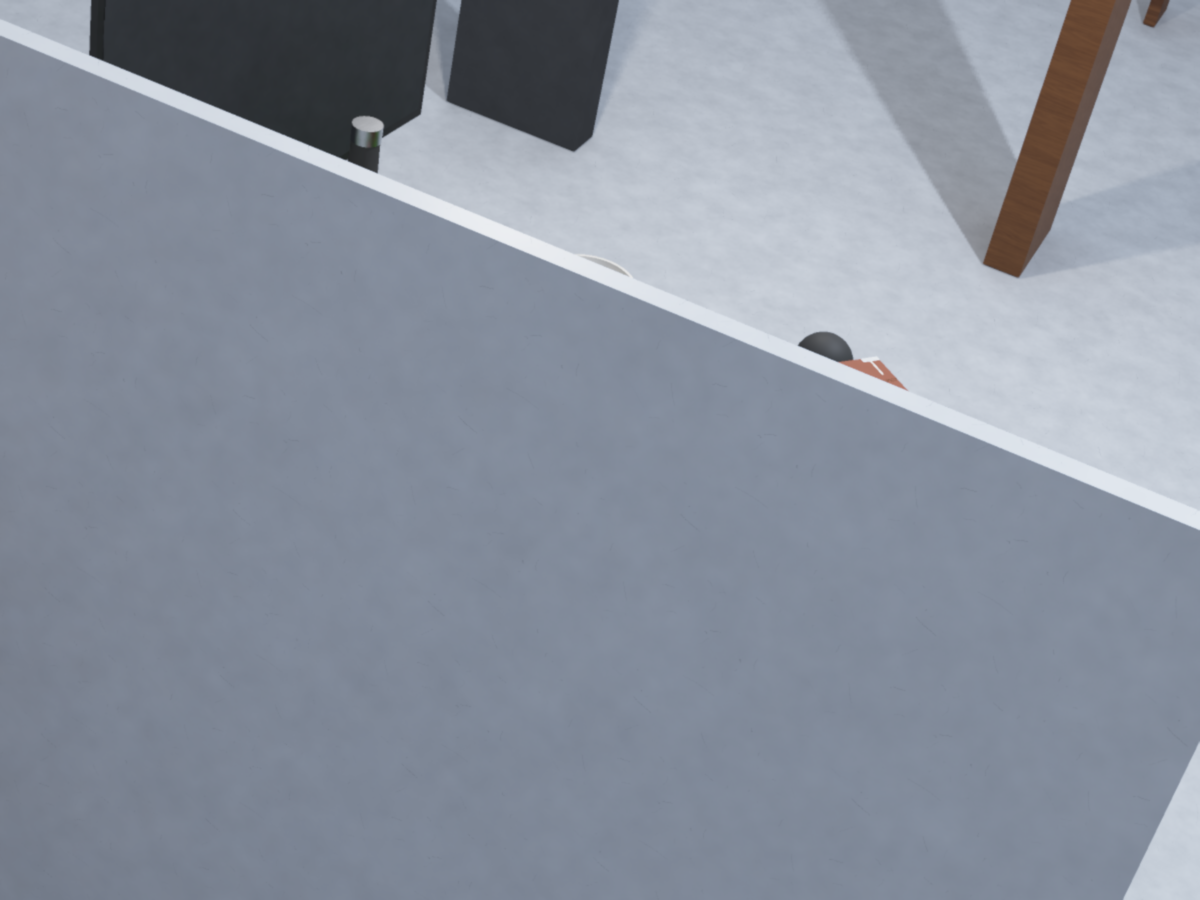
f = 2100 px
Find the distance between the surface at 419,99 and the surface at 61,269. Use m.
0.88

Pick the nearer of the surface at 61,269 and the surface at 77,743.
surface at 61,269

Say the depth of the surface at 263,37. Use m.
2.08

